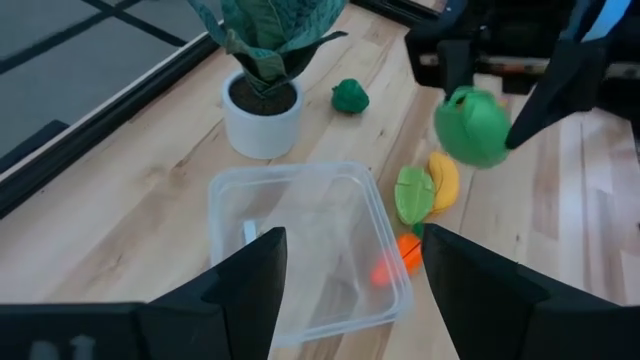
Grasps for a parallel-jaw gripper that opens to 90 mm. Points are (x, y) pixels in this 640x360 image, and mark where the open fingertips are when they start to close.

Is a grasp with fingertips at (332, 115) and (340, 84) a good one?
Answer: Yes

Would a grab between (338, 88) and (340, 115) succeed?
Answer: Yes

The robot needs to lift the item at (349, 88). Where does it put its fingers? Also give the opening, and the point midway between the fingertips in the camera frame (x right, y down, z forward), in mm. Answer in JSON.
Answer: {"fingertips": [[325, 101], [373, 104]], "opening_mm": 75, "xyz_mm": [40, -122, 492]}

